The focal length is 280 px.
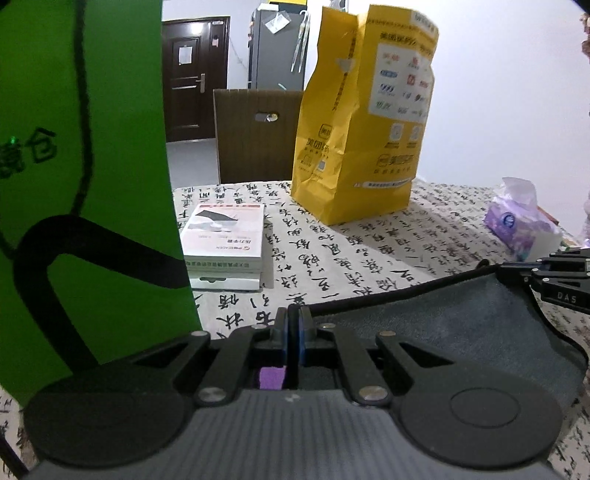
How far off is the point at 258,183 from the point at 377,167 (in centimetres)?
24.1

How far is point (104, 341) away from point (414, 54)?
1.333ft

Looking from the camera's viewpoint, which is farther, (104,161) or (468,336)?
(468,336)

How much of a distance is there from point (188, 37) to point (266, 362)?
4.699 m

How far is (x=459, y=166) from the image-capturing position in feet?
2.994

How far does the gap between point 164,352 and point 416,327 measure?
214 millimetres

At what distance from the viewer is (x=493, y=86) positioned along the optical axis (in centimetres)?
64.4

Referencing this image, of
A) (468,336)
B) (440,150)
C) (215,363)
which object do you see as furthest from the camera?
(440,150)

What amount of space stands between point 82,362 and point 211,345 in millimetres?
125

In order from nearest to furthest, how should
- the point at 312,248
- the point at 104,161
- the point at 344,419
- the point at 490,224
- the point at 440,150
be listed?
the point at 344,419
the point at 104,161
the point at 312,248
the point at 490,224
the point at 440,150

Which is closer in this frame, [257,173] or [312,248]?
[312,248]

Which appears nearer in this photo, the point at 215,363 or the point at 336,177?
the point at 215,363

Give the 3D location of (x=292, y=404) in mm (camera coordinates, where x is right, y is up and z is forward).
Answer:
(0, -36, 55)

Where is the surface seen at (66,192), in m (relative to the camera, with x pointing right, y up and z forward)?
(-0.110, 0.026, 0.098)

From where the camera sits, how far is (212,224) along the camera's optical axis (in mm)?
317

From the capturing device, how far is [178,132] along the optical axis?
3.781m

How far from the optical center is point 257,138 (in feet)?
3.211

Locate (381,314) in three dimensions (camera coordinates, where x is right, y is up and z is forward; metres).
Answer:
(0.080, -0.061, 0.236)

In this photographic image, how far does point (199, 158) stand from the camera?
3.171 metres

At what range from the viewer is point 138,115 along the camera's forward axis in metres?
0.112

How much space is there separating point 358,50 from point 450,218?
1.083ft

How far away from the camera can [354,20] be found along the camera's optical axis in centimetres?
25.6

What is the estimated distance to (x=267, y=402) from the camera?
0.055 metres
